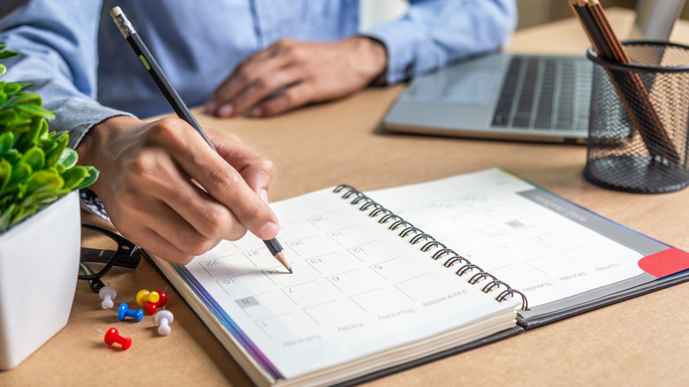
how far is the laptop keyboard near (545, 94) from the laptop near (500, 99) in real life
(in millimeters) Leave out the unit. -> 43
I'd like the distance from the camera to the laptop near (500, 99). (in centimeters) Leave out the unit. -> 88.6
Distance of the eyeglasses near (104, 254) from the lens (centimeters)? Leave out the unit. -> 62.7
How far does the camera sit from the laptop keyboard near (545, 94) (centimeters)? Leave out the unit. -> 88.9
